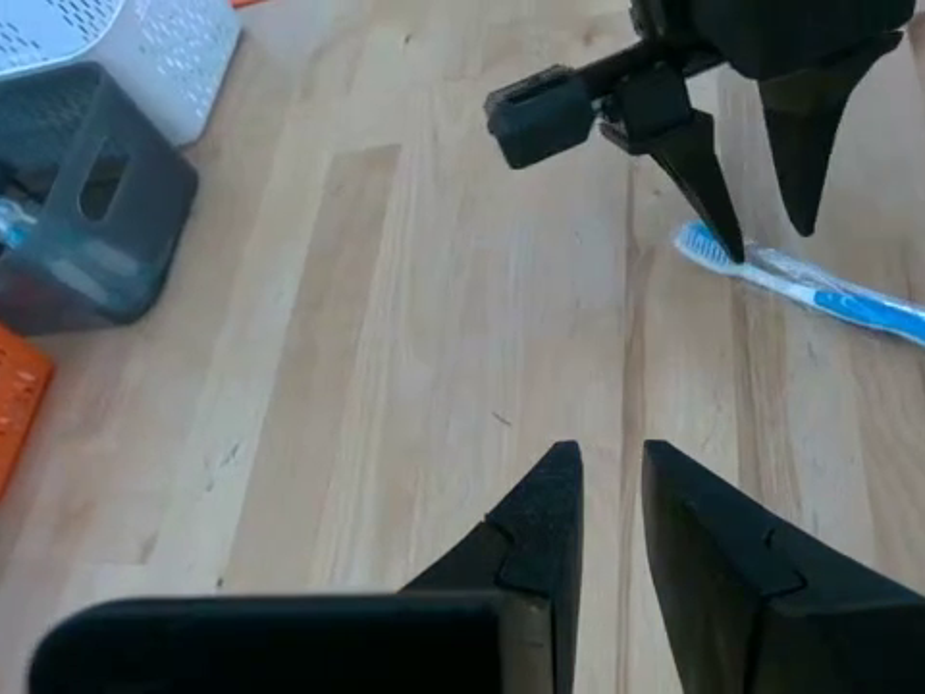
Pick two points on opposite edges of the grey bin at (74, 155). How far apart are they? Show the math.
Real span ~ 15.7 cm
Edges: (62, 68), (62, 330)
Span in pixels = 330 - 68 = 262 px
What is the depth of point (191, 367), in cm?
35.3
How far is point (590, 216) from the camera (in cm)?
32.1
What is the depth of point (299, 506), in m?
0.298
